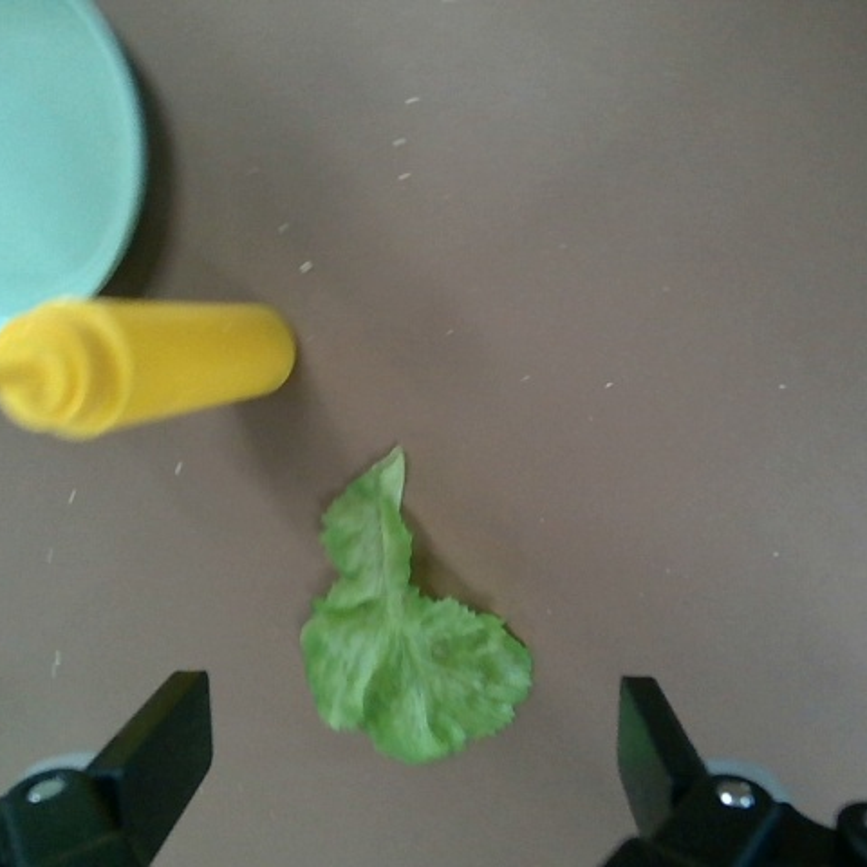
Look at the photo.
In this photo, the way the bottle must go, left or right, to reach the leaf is right.
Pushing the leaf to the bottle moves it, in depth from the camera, closer
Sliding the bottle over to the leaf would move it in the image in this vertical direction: down.
